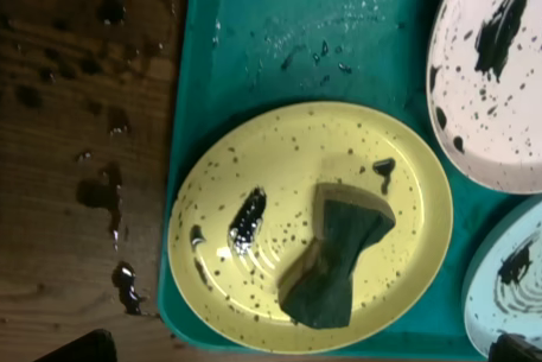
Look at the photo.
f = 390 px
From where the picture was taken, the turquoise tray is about 0.205 m away.
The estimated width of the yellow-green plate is 0.184 m.
